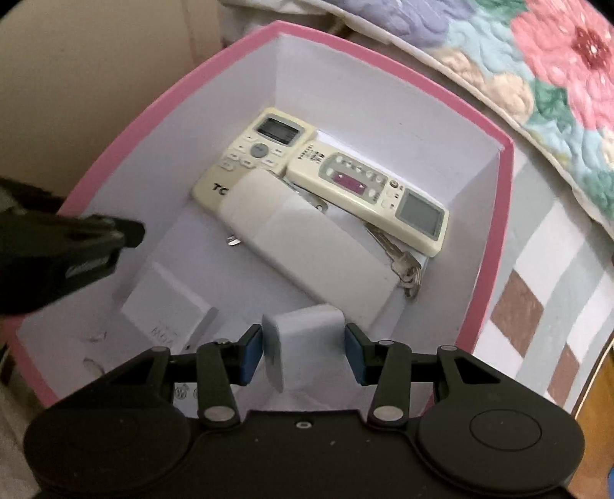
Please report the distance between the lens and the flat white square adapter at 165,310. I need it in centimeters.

17.8 cm

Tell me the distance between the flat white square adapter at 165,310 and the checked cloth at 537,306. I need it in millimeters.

355 mm

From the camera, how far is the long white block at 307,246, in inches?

7.9 in

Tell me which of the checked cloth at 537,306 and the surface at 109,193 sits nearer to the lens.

the surface at 109,193

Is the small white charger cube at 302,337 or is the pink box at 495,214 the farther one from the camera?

the pink box

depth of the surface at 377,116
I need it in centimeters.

20.6 cm

